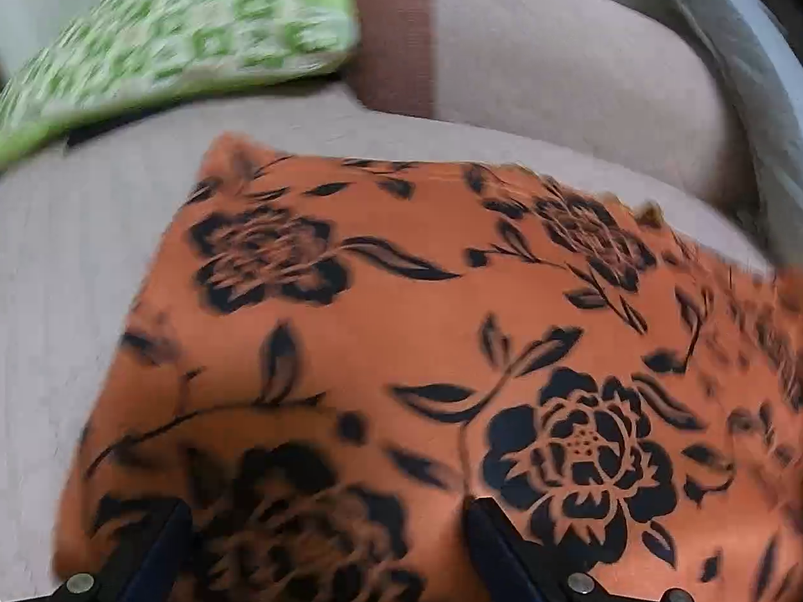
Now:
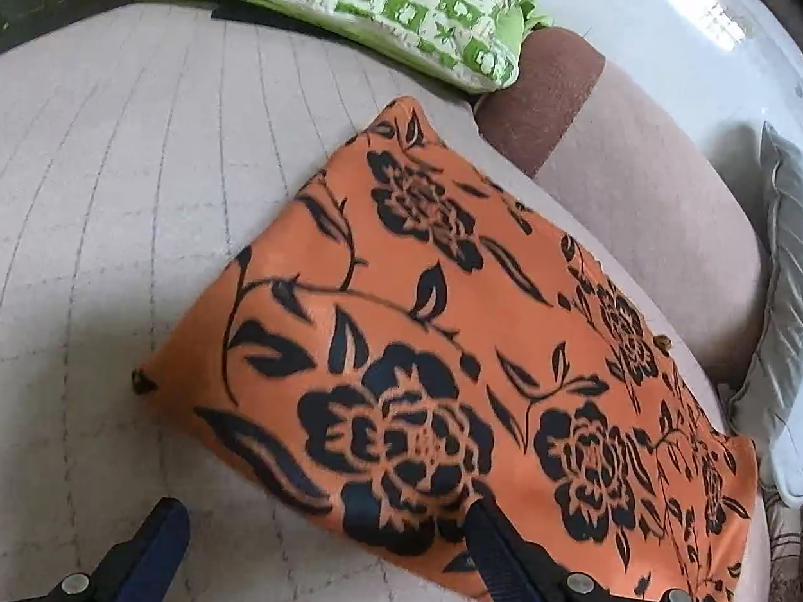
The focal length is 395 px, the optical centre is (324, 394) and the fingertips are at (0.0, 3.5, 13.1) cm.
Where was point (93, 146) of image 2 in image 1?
out of view
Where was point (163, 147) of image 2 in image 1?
[46, 320]
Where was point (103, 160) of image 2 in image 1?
[5, 365]
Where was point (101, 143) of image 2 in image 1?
[4, 343]
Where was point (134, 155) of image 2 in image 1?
[28, 342]
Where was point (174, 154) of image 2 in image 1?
[57, 322]
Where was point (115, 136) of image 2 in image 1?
[12, 326]
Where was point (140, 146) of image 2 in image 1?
[32, 327]
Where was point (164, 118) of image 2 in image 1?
[44, 285]
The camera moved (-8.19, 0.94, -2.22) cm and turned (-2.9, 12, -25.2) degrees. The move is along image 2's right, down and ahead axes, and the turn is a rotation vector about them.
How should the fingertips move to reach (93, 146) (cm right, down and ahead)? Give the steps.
In image 1: out of view, so can't triangulate
Depth ≈ 16.4 cm
Right of the camera ≈ -13.3 cm
Down from the camera ≈ -14.3 cm
From the fingertips = (right, down, depth) − fingertips = (-13.3, -14.3, 16.4) − (0.0, 3.5, 13.1) = (-13.3, -17.8, 3.3) cm
Between the fingers? no
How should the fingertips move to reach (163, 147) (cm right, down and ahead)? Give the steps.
In image 1: (46, 320)
Lens distortion: too large to triangulate
Depth ≈ 17.7 cm
Right of the camera ≈ -9.1 cm
Down from the camera ≈ -14.0 cm
From the fingertips = (right, down, depth) − fingertips = (-9.1, -14.0, 17.7) − (0.0, 3.5, 13.1) = (-9.1, -17.5, 4.6) cm
Between the fingers? no
